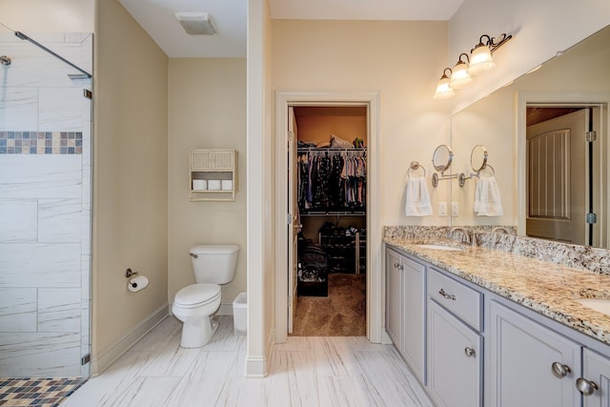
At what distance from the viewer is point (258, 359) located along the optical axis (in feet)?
5.70

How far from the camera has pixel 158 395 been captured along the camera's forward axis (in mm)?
1581

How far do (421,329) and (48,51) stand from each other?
9.38 feet

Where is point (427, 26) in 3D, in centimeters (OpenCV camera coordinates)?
(107, -154, 226)

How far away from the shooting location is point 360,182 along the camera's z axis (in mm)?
3805

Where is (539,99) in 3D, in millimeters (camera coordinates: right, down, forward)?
(1311, -580, 1446)

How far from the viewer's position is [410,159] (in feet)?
7.40

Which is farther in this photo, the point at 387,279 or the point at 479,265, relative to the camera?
the point at 387,279

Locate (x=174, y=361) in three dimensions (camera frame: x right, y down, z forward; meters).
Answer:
(-0.96, 1.17, 1.91)

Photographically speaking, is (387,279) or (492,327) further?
(387,279)

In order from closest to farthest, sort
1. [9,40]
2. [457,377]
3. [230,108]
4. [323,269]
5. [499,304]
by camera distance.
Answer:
[499,304]
[457,377]
[9,40]
[230,108]
[323,269]

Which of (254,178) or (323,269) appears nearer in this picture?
(254,178)

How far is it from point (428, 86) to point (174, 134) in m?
2.50

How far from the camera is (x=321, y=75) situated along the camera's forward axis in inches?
87.9

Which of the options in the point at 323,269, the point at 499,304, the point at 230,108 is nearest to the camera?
the point at 499,304

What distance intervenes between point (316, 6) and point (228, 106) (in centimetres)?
124

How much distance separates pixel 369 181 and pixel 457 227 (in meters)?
0.80

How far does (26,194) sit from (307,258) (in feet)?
8.25

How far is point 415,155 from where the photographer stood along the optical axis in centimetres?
226

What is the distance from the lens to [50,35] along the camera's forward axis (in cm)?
177

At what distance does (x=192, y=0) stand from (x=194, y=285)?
90.8 inches

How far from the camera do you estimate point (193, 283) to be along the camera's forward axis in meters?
2.72

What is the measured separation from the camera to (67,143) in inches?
69.2
